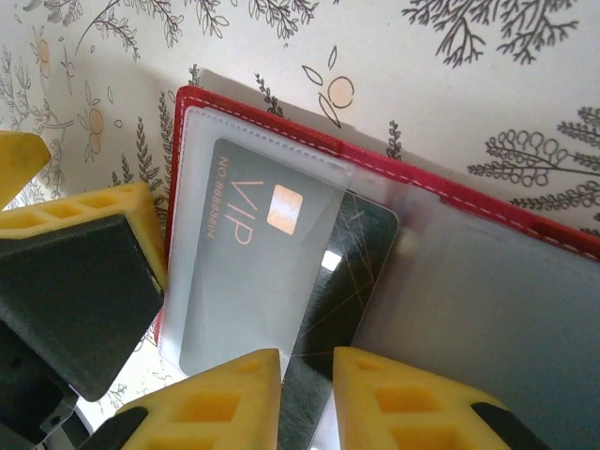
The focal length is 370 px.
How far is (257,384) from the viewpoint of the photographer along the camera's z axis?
0.070 meters

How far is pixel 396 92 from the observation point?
0.080 meters

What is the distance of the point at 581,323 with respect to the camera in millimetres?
63

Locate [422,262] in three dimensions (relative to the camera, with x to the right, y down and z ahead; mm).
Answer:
(25, 8, 77)

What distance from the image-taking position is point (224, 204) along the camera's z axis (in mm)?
104

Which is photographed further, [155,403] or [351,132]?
[351,132]

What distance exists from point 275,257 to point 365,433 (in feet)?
0.165

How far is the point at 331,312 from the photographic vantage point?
9.1cm

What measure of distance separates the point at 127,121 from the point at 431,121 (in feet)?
0.398

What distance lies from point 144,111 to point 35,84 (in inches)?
4.14

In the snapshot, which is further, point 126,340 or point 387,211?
point 126,340

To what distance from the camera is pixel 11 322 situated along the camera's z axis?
0.085m

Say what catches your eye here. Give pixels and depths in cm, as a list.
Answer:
- card holder (393, 164): 7.7 cm
- black credit card (272, 262): 9.8 cm

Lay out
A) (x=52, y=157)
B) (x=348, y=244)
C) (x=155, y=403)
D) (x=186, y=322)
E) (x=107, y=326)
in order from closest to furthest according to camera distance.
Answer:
(x=155, y=403) < (x=348, y=244) < (x=107, y=326) < (x=186, y=322) < (x=52, y=157)

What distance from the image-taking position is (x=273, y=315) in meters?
0.101

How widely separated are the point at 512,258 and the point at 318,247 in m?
0.041

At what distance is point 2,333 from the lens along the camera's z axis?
0.286 ft

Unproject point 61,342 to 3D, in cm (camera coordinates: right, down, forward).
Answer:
(-6.3, 3.1, 9.5)
